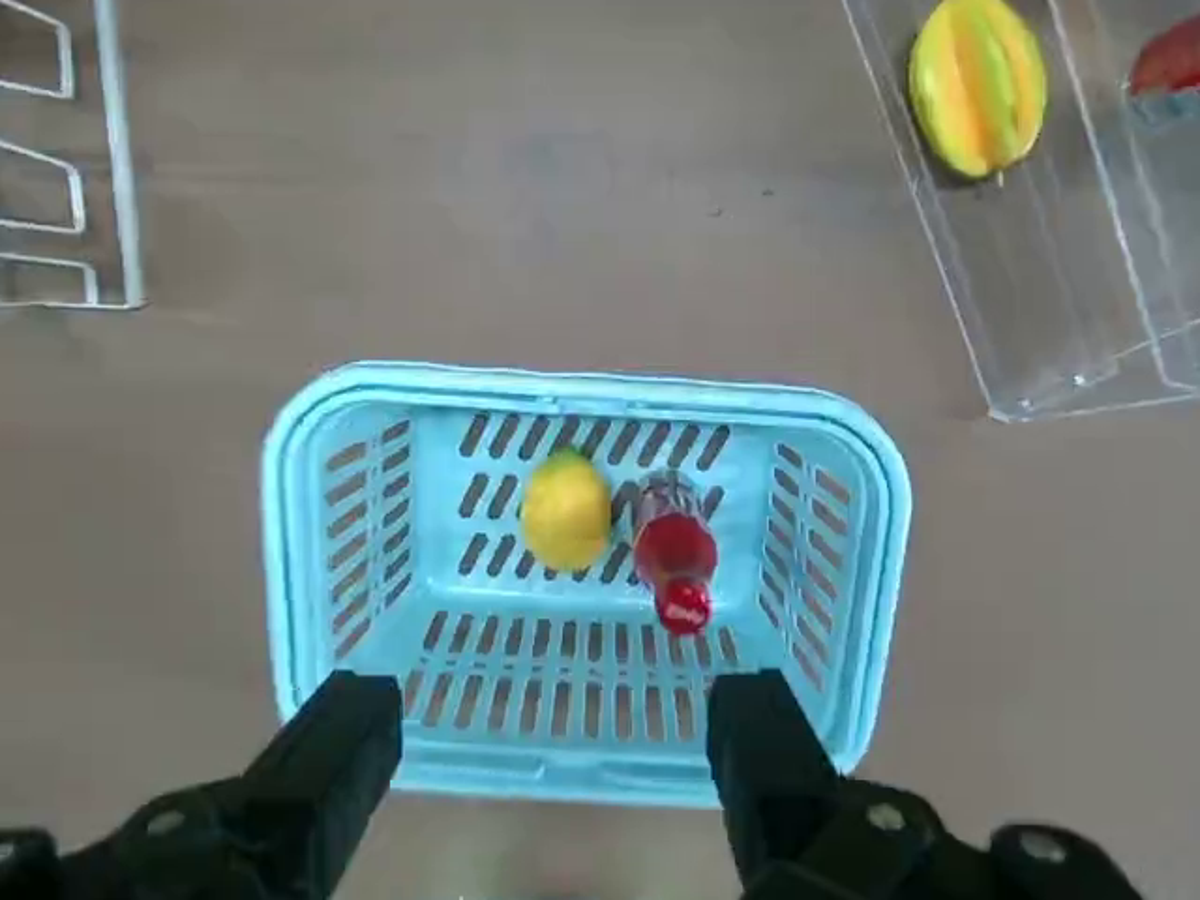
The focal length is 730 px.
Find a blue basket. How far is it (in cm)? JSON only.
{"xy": [865, 565], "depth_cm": 37.2}
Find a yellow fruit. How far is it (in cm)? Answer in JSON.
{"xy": [567, 510], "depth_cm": 48.7}
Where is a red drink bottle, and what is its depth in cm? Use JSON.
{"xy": [674, 550], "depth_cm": 40.1}
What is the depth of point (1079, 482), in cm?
53.6
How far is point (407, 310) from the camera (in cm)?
51.2
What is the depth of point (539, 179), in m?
0.49
